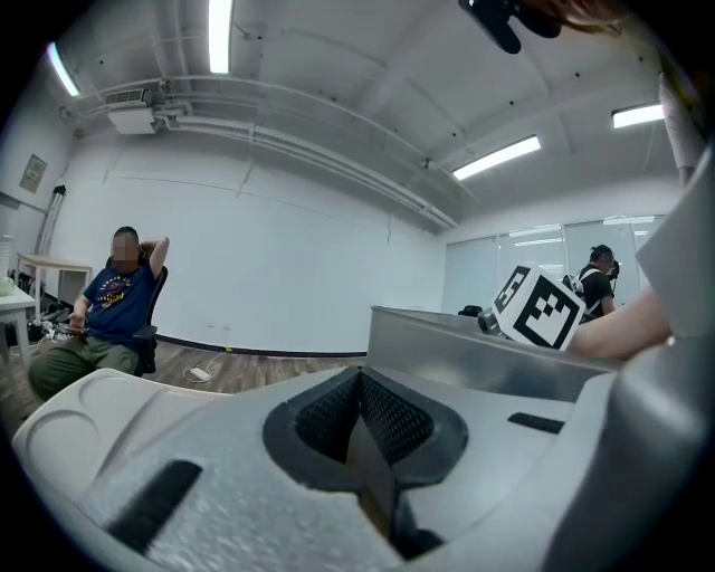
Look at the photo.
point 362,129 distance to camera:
2.07 m
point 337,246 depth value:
2.45 m
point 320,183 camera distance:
2.32 m
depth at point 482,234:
2.55 m
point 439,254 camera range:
3.35 m
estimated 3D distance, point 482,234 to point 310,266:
3.00 m
